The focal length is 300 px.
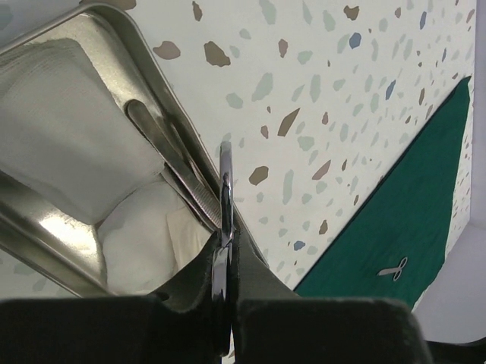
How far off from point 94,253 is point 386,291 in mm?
548

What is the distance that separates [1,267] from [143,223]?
0.066 metres

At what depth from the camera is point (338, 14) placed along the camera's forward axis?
0.697 feet

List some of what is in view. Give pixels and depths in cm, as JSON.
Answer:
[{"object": "metal tray", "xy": [163, 76], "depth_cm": 13.7}]

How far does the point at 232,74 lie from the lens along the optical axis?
17.5 cm

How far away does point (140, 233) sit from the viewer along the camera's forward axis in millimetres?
170

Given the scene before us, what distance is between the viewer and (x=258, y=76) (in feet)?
0.617

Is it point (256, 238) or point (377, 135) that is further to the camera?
point (377, 135)

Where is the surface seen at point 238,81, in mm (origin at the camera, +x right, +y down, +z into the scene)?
(-6, -63, 179)

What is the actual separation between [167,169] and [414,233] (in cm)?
52.3

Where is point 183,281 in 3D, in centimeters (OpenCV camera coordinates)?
(-1.8, 2.8, 8.4)

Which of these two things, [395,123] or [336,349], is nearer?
[336,349]

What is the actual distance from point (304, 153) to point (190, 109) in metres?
0.115

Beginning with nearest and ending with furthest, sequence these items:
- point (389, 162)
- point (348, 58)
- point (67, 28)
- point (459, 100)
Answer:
point (67, 28) < point (348, 58) < point (389, 162) < point (459, 100)

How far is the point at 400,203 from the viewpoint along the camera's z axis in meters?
0.427

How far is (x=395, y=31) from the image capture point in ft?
0.877

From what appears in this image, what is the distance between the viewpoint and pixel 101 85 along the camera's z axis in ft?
0.424

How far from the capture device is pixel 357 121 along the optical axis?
281mm
